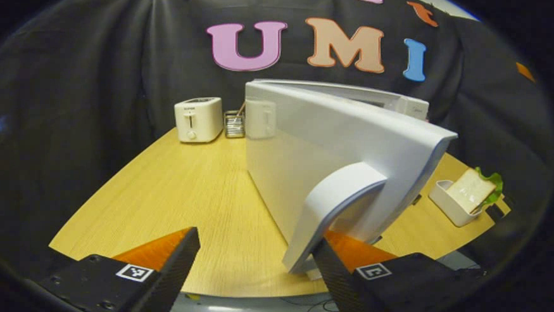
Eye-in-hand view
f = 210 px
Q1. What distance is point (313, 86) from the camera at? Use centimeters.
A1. About 39.0 centimeters.

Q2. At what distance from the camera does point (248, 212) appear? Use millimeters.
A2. About 333 millimeters.

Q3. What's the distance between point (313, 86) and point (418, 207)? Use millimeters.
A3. About 368 millimeters.

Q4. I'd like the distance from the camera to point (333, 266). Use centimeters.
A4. About 9.5 centimeters.

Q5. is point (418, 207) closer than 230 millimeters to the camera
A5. No.

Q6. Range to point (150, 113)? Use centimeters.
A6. About 78.9 centimeters.

